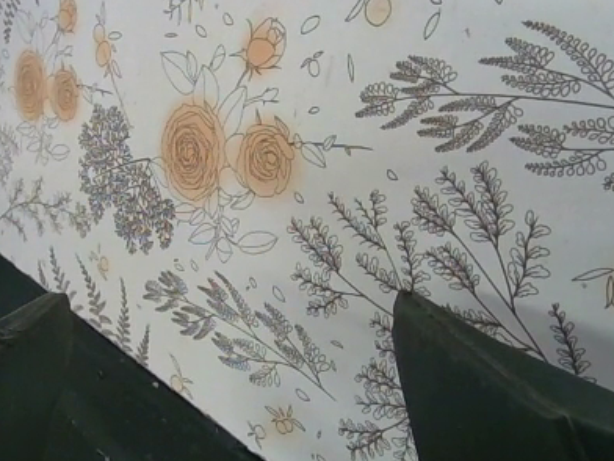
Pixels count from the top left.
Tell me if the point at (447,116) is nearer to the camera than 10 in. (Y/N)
Y
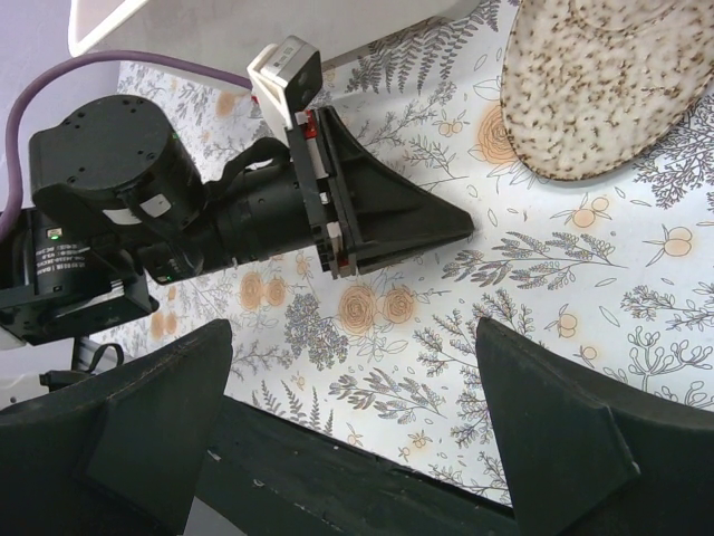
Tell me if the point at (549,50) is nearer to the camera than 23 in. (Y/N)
Y
